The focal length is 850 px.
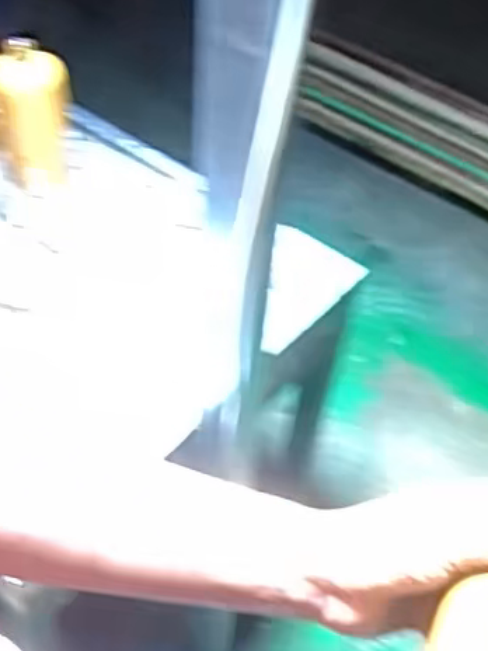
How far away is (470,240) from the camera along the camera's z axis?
6.969 ft

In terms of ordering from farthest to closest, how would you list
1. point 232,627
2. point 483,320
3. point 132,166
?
point 483,320, point 232,627, point 132,166

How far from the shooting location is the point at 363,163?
7.259ft

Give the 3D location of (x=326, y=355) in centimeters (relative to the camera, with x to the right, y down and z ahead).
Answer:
(10.0, 3.8, 105.6)

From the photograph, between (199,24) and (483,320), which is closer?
(199,24)

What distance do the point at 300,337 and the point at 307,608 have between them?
1.917ft

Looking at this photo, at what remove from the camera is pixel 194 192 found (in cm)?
114.2

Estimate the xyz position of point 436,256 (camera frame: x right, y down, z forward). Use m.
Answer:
(0.459, -0.162, 2.106)

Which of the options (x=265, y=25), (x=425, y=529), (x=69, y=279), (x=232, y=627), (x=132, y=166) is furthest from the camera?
(x=232, y=627)

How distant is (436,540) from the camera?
1.337 ft

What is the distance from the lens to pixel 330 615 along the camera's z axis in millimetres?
419

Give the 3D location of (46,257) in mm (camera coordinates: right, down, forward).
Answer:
(-240, -82, 1037)

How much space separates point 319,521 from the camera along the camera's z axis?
0.428 m

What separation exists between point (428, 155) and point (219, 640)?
4.078 feet

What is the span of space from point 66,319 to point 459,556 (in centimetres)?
62.0

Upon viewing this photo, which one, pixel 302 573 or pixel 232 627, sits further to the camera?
pixel 232 627

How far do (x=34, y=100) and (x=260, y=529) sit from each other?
74.2 cm

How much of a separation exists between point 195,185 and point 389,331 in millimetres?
873

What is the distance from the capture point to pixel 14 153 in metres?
1.110

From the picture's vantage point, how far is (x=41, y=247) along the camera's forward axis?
105.0 cm

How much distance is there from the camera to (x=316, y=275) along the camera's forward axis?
3.341ft

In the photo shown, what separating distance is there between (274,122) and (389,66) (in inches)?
62.56

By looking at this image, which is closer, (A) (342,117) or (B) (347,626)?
(B) (347,626)
